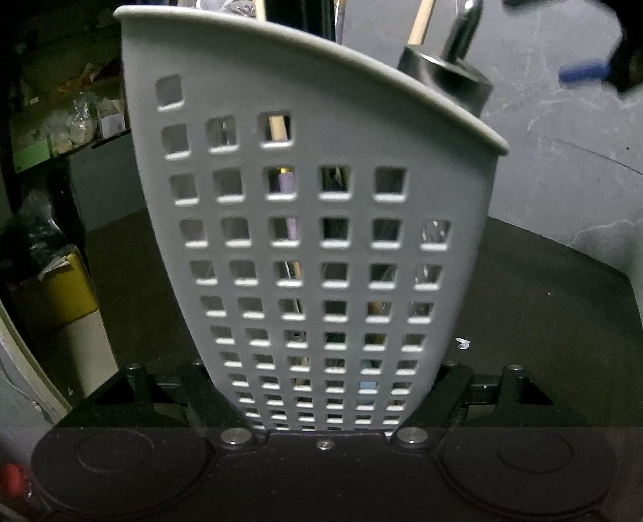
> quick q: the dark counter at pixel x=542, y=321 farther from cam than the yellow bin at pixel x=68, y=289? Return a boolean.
False
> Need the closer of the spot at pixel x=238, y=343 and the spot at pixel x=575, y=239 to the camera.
spot at pixel x=238, y=343
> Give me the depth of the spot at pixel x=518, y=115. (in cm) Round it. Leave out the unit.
35
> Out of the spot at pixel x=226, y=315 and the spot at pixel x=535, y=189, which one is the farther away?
spot at pixel x=535, y=189
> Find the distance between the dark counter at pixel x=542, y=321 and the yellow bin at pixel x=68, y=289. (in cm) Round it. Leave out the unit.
189
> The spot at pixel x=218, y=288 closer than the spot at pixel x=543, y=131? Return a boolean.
True
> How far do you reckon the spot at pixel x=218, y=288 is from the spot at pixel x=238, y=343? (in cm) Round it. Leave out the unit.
2
